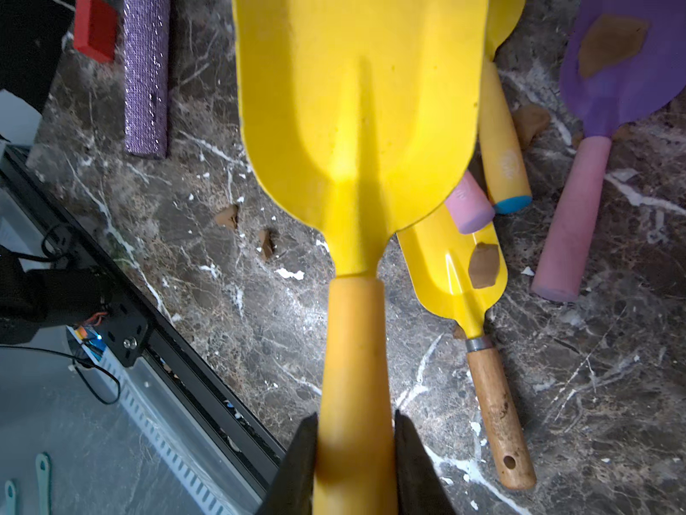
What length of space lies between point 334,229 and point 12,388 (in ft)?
2.166

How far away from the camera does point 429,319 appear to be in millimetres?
236

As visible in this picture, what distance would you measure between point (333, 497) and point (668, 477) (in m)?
0.256

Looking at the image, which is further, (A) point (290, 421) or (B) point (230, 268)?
(B) point (230, 268)

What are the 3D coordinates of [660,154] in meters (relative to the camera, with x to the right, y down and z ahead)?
(0.208, -0.063, 0.184)

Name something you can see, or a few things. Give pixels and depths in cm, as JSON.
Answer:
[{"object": "yellow trowel", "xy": [358, 112], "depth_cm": 10.1}]

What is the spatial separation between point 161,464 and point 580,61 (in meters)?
0.533

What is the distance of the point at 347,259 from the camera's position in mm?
95

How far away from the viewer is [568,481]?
199 millimetres

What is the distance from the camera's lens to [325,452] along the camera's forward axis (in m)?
0.074

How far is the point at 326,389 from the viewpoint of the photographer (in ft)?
0.275

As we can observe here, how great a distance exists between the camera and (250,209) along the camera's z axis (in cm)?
30.4

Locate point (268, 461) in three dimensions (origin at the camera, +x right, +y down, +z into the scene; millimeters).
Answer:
(-75, 193, 290)

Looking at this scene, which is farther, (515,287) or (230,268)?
(230,268)

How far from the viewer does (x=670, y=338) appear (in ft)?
0.592

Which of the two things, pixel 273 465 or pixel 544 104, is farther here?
pixel 273 465

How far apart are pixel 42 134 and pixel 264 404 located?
0.499 meters

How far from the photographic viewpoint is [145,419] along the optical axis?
0.353 metres
